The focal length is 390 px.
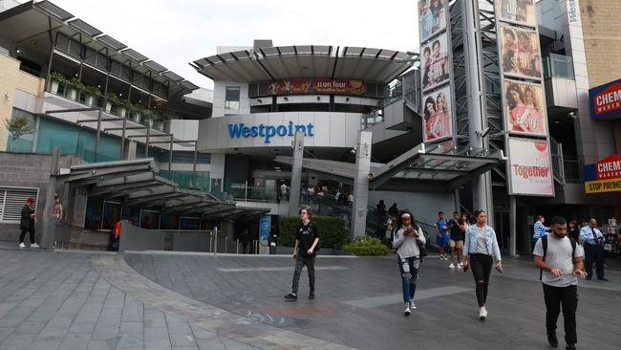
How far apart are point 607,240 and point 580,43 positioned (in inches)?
466

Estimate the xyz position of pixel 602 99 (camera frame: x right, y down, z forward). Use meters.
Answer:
(16.31, -4.19, 21.66)

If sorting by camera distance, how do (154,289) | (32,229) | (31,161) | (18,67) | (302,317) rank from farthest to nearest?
(18,67)
(31,161)
(32,229)
(154,289)
(302,317)

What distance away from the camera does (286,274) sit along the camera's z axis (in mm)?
10344

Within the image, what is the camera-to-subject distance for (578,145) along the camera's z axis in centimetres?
2236

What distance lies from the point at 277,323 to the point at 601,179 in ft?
71.2

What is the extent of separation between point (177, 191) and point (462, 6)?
60.1ft

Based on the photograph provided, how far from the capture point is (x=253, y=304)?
654 centimetres

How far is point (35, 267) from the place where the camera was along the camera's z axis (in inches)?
354

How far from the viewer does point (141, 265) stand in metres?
10.5

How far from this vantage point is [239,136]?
32.6 meters

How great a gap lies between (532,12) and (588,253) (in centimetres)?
1637

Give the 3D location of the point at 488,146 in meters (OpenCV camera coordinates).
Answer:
(9.42, -1.49, 20.48)

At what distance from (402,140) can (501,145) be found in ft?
29.6

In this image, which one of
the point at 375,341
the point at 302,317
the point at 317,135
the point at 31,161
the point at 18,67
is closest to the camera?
the point at 375,341

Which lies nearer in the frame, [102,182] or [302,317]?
[302,317]

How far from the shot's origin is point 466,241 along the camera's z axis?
657 centimetres

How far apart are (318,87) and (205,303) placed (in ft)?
102

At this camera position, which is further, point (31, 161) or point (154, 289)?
point (31, 161)

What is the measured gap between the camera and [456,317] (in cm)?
614

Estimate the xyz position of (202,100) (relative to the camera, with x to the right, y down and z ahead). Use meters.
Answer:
(-10.85, -7.41, 38.78)

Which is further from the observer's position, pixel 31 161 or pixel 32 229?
pixel 31 161

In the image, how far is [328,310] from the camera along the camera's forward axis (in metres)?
6.32
